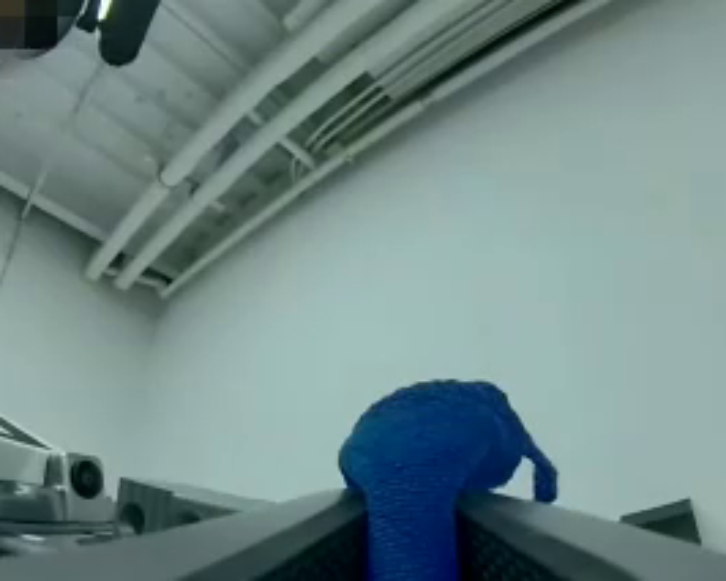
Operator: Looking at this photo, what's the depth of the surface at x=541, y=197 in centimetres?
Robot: 99.7cm.
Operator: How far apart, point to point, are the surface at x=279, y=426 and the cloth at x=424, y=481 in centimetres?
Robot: 128.9cm.
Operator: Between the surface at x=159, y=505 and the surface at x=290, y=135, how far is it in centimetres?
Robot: 169.7cm.
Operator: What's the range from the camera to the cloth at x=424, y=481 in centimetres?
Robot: 9.5cm.
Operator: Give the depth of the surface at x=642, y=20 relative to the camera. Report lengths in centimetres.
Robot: 100.0cm.
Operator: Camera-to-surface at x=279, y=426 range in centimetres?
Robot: 129.1cm.
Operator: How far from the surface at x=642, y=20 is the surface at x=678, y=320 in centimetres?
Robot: 104.5cm.
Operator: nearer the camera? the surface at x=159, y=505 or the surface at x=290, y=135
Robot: The surface at x=159, y=505.
